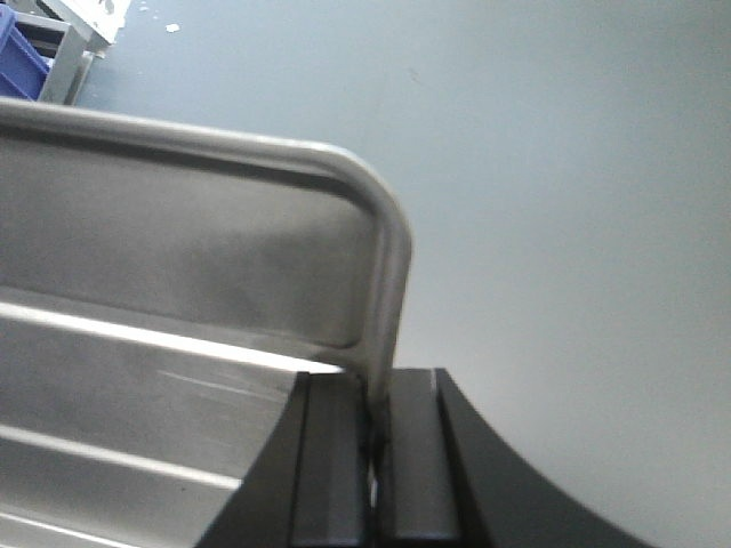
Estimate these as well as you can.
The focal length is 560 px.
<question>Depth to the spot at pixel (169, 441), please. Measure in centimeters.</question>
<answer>13.8 cm</answer>
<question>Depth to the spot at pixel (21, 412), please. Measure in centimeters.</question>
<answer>14.3 cm</answer>
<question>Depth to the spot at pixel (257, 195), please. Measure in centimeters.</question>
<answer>11.4 cm</answer>
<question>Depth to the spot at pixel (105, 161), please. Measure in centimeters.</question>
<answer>11.9 cm</answer>
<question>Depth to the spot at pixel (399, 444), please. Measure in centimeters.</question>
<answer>9.1 cm</answer>
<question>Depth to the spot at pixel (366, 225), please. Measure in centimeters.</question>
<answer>11.1 cm</answer>
